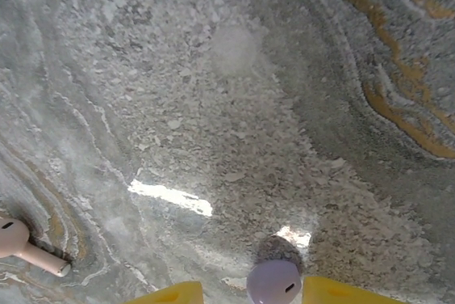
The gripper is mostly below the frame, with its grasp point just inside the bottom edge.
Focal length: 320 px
tool-frame move to the small pink earbud located at column 8, row 233 (centimetres) = 9 left / 0 up / 3 forward
